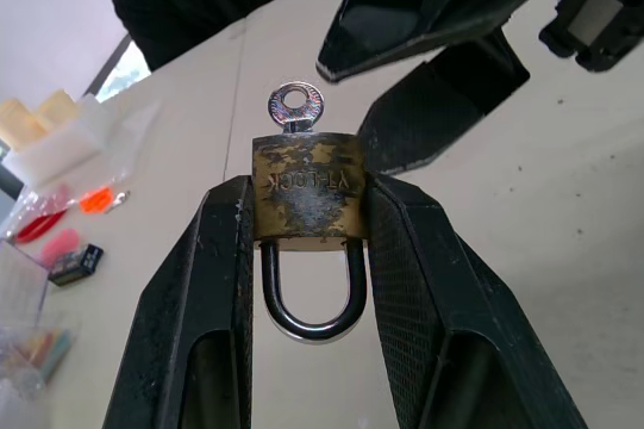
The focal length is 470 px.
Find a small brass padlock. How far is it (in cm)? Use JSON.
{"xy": [308, 178], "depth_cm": 9.5}
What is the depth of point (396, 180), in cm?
9.4
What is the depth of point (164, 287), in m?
0.068
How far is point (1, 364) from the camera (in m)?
0.299
